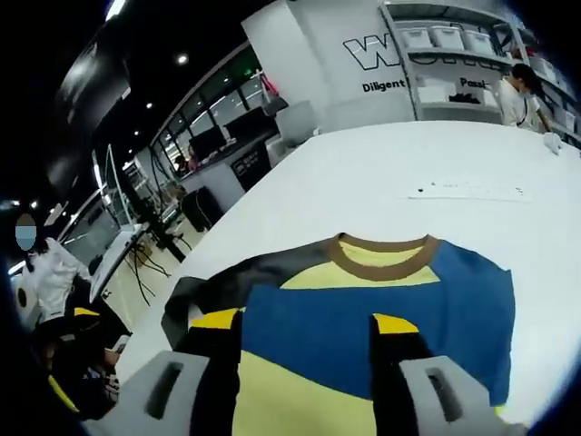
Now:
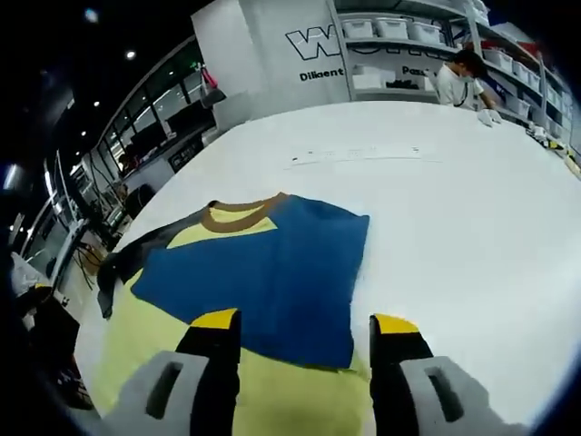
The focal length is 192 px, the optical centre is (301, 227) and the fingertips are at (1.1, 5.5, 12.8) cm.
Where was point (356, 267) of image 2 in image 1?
[512, 327]
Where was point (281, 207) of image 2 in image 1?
[438, 255]
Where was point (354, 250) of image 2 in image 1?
[508, 307]
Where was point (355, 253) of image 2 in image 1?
[509, 310]
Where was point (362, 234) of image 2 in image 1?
[511, 291]
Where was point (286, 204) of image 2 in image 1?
[442, 252]
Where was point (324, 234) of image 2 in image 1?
[484, 291]
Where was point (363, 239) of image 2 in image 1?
[513, 296]
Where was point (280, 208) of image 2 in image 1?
[438, 256]
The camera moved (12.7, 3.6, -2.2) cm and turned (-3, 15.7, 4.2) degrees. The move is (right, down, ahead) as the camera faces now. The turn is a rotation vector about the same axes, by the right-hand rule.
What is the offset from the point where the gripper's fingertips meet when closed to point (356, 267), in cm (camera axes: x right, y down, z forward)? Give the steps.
Same point in image 1: (512, 327)
Lens distortion: too large to triangulate
Estimated depth ≈ 15.4 cm
Right of the camera ≈ 4.6 cm
Down from the camera ≈ 3.4 cm
From the fingertips = (right, down, depth) - fingertips = (4.6, 3.4, 15.4) - (1.1, 5.5, 12.8) = (3.5, -2.1, 2.6) cm
Between the fingers? no
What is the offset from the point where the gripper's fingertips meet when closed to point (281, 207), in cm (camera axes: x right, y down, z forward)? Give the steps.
Same point in image 1: (438, 255)
Lens distortion: too large to triangulate
Estimated depth ≈ 23.6 cm
Right of the camera = (x - centre x) · depth / focal length = (281 - 301) · 23.6 / 192 = -2.5 cm
Down from the camera = (y - centre y) · depth / focal length = (207 - 227) · 23.6 / 192 = -2.5 cm
From the fingertips = (right, down, depth) - fingertips = (-2.5, -2.5, 23.6) - (1.1, 5.5, 12.8) = (-3.6, -8.0, 10.8) cm
Between the fingers? no
